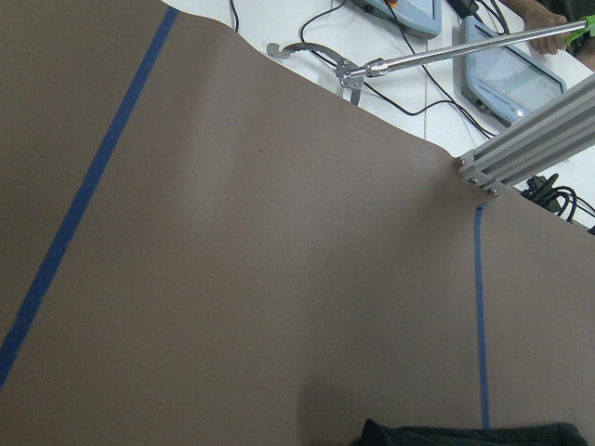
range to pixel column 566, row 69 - 1.104 m
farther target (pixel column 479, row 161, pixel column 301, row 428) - Pixel column 479, row 161
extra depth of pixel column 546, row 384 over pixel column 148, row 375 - 0.173 m
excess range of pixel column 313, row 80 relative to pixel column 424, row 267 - 0.186 m
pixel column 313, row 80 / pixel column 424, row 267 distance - 0.335 m
